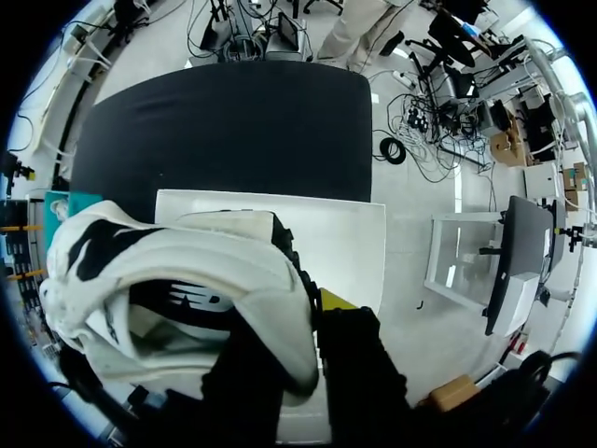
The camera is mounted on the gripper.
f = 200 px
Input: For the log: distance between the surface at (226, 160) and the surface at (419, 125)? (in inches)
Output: ~56.6 inches
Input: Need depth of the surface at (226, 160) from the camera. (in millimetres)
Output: The depth is 405 millimetres.
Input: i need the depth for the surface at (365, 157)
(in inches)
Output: Somewhere near 16.9 inches.
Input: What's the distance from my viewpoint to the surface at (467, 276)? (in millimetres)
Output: Somewhere near 1278 millimetres.
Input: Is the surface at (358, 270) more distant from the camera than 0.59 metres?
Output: No.
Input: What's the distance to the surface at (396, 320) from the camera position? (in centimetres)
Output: I'd say 126.1 centimetres.
